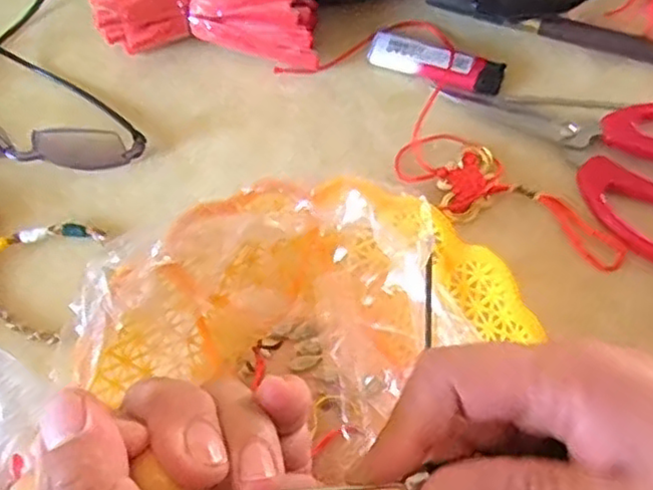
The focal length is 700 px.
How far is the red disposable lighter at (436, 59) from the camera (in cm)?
41.5
